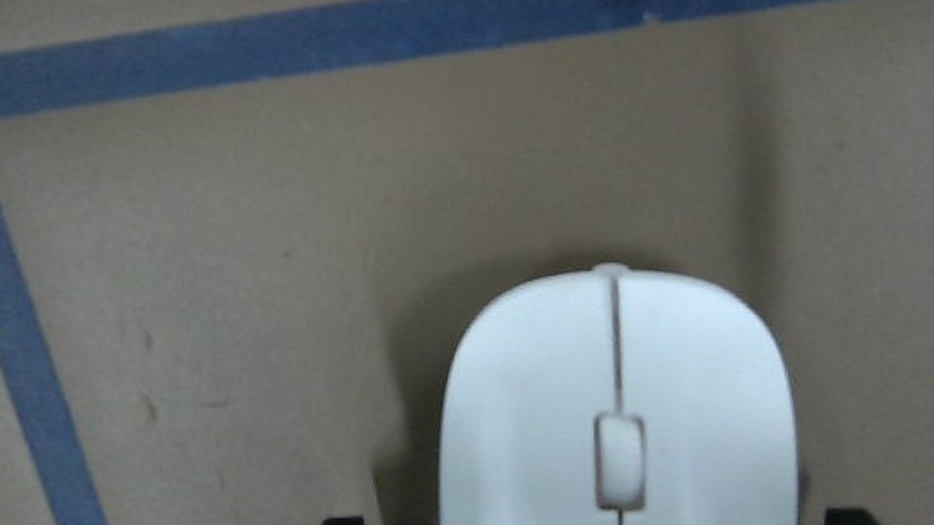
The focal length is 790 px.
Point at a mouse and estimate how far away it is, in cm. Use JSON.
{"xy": [617, 451], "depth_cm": 12.1}
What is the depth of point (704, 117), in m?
0.129
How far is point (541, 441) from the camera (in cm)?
12.2
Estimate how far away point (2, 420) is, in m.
0.146
